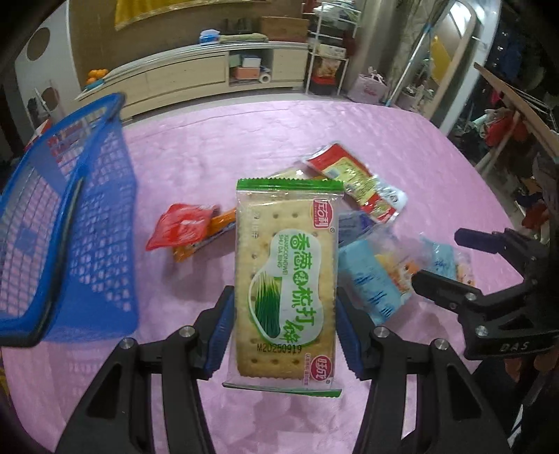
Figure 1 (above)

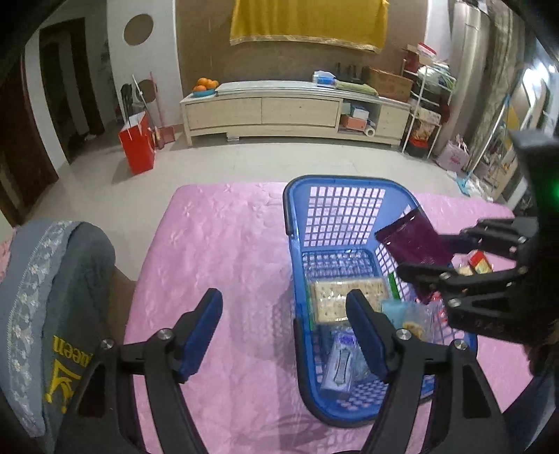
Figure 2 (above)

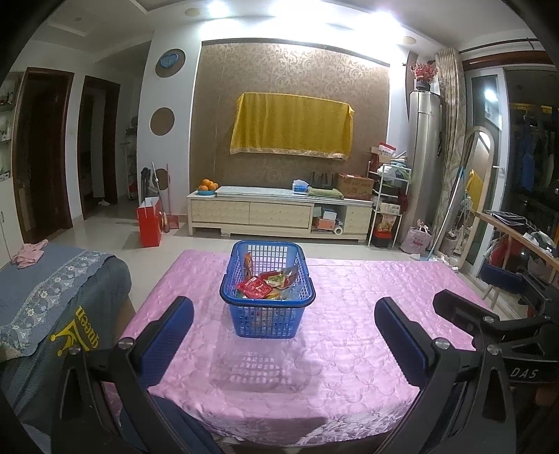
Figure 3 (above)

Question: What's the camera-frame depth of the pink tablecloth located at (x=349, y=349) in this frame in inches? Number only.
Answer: 15.9

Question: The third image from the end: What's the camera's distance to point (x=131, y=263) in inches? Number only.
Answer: 7.2

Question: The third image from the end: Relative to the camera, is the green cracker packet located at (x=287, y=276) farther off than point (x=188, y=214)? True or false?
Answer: False.

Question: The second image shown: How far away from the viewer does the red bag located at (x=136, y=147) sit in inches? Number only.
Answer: 42.7

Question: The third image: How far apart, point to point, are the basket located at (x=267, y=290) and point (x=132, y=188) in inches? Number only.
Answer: 136.2

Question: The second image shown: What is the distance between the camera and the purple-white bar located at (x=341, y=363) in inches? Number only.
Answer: 6.8

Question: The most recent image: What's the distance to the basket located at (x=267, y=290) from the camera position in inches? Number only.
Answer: 19.3

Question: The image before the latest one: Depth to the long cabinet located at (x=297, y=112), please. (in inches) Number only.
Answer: 51.9

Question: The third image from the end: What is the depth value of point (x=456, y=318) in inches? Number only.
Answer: 7.2

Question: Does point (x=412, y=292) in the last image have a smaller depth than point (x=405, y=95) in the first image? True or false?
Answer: True.

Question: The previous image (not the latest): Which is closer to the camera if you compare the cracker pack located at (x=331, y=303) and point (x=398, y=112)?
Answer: cracker pack located at (x=331, y=303)

